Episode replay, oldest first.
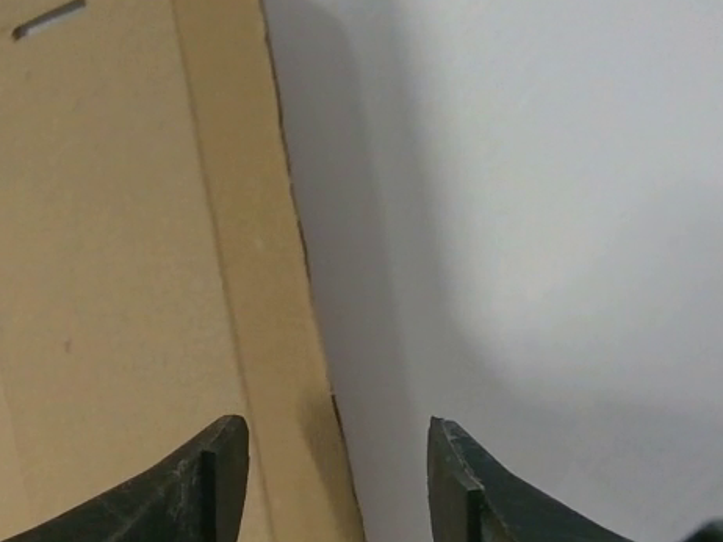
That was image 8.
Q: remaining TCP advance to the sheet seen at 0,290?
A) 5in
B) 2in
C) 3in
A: C
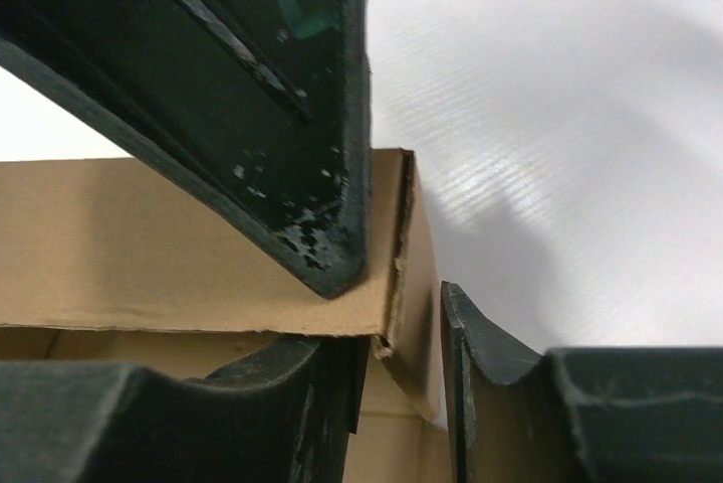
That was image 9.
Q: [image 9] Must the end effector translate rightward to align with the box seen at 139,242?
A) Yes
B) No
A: B
